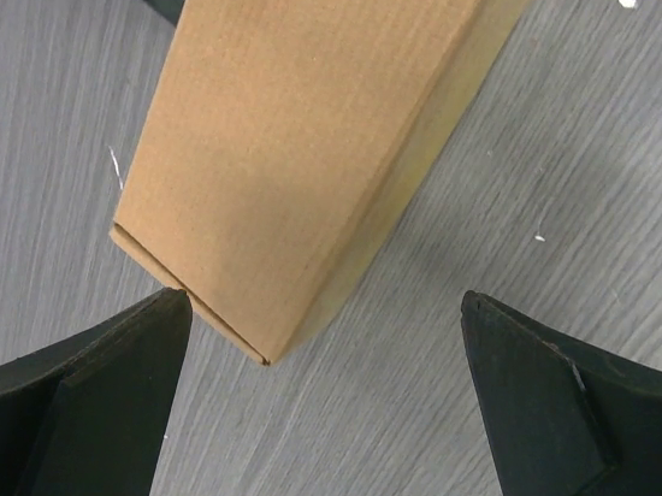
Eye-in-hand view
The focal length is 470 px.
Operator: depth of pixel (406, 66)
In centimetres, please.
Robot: 13.0
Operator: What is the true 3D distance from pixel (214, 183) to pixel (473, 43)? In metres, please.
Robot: 0.096
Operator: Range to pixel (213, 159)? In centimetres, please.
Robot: 16.6
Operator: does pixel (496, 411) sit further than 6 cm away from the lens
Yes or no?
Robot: yes
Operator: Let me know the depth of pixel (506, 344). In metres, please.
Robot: 0.114
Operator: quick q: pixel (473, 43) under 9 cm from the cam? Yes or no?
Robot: no
